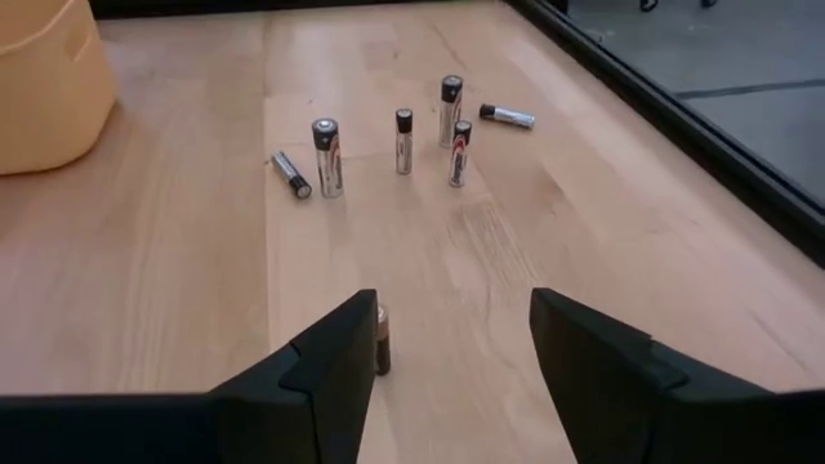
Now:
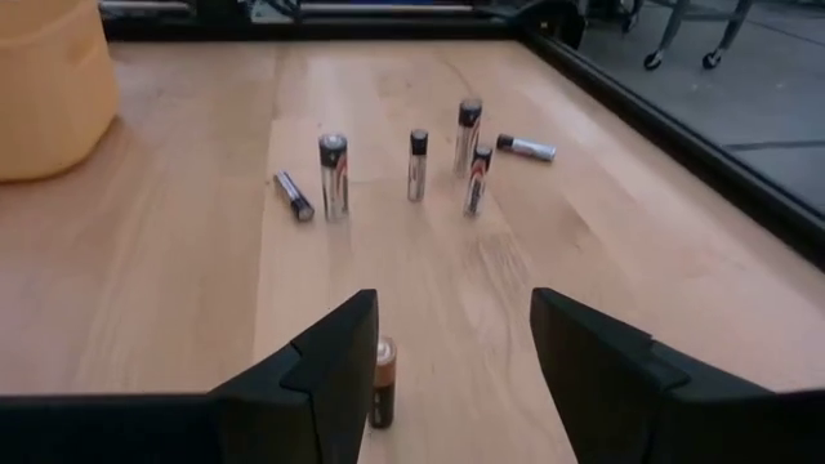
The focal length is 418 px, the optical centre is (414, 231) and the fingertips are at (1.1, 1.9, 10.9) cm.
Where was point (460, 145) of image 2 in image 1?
[443, 119]
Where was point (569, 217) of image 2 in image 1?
[545, 183]
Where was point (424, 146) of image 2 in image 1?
[409, 123]
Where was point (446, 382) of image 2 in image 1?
[434, 337]
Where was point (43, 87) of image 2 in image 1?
[48, 83]
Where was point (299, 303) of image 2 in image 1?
[305, 275]
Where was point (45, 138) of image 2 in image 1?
[52, 132]
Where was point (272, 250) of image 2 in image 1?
[276, 228]
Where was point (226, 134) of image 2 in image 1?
[221, 114]
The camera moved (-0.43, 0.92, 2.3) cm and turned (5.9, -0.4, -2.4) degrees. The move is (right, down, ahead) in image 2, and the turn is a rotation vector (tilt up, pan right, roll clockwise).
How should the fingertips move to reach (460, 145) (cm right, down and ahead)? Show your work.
In image 1: (443, 119)
Lens distortion: small
With the camera's turn undone = (443, 119) rotated by (-5.9, 0.4, 2.4) degrees = (449, 165)
Parallax in y = 165 - 145 = 20 px
Pixels from centre = 165 - 231 = -66 px
Depth = (focal length × move down - pixels from centre × move ahead) / parallax = (418 × 0.92 - (-66) × 2.3) / 20 = (384.56 - (-151.8)) / 20 = 536.36 / 20 = 26.8 cm
Right of the camera = (x - centre x) × depth / focal length = (460 - 414) × 26.8 / 418 = 2.9 cm
Down from the camera = (y - centre y) × depth / focal length = (145 - 231) × 26.8 / 418 = -5.5 cm
Offset = (right, down, depth) - fingertips = (2.9, -5.5, 26.8) - (1.1, 1.9, 10.9) = (1.8, -7.4, 15.9) cm
If I closed now, would that point be between the fingertips? no
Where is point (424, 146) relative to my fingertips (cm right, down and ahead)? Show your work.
In image 1: (409, 123)
Lens distortion: small
With the camera's turn undone = (409, 123) rotated by (-5.9, 0.4, 2.4) degrees = (416, 168)
Parallax in y = 168 - 146 = 22 px
Pixels from centre = 168 - 231 = -63 px
Depth = (focal length × move down - pixels from centre × move ahead) / parallax = (418 × 0.92 - (-63) × 2.3) / 22 = (384.56 - (-144.9)) / 22 = 529.46 / 22 = 24.1 cm
Right of the camera = (x - centre x) × depth / focal length = (424 - 414) × 24.1 / 418 = 0.6 cm
Down from the camera = (y - centre y) × depth / focal length = (146 - 231) × 24.1 / 418 = -4.9 cm
Offset = (right, down, depth) - fingertips = (0.6, -4.9, 24.1) - (1.1, 1.9, 10.9) = (-0.5, -6.8, 13.2) cm
If I closed now, would that point be between the fingertips? no
